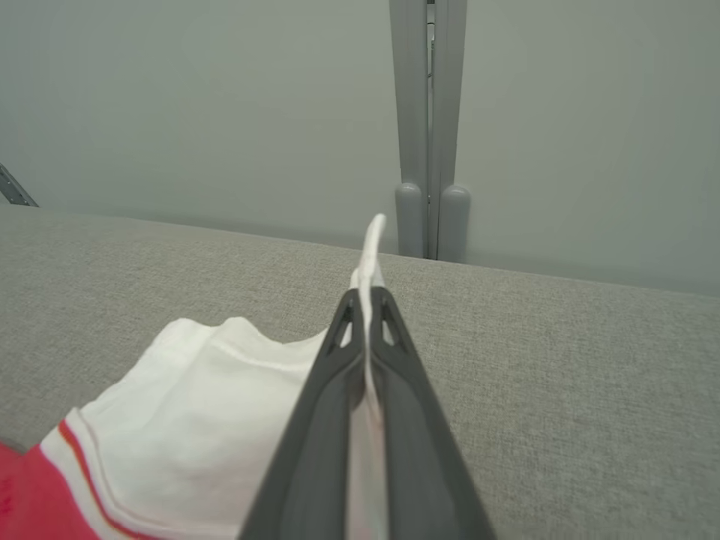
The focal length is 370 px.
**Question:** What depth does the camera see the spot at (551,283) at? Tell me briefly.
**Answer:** Measured from the camera, the spot at (551,283) is 208 millimetres away.

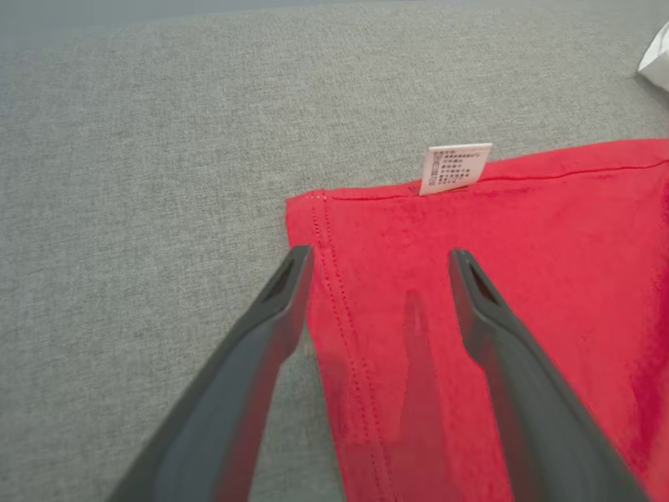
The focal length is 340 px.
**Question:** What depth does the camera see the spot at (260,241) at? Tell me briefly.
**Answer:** Measured from the camera, the spot at (260,241) is 149 millimetres away.

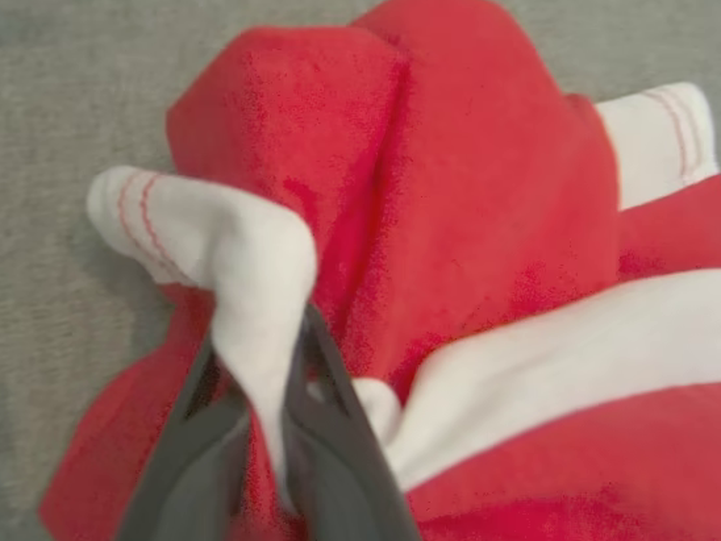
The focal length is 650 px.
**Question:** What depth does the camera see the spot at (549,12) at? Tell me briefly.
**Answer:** Measured from the camera, the spot at (549,12) is 193 millimetres away.

